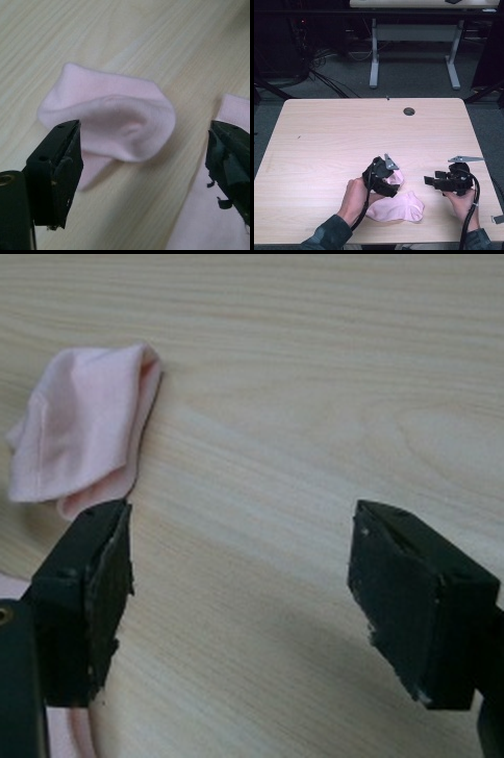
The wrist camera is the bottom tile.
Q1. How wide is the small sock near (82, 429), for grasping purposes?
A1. 5.3 cm.

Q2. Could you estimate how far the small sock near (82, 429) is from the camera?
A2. 19.8 cm.

